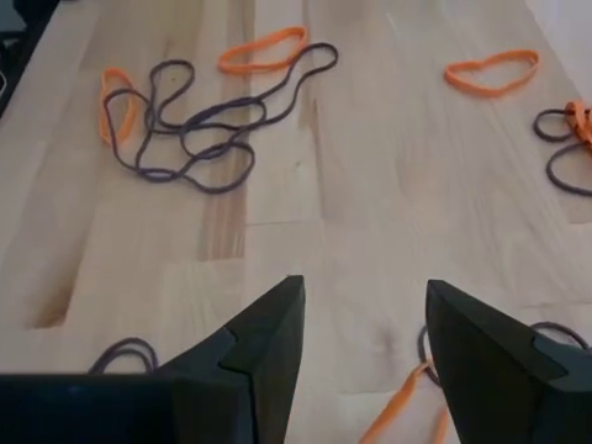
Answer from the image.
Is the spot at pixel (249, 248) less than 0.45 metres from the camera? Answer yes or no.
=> Yes.
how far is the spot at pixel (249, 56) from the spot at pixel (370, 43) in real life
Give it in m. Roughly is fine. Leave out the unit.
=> 0.10
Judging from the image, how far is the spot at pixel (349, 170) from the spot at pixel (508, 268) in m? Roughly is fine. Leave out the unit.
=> 0.11
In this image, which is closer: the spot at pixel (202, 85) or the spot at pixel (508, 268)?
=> spot at pixel (508, 268)
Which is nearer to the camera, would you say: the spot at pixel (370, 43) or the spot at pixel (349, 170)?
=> spot at pixel (349, 170)
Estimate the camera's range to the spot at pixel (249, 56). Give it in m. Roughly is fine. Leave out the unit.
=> 0.32
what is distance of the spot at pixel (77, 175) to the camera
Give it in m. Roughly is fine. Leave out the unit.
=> 0.27
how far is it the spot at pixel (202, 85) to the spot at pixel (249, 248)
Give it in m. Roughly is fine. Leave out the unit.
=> 0.15
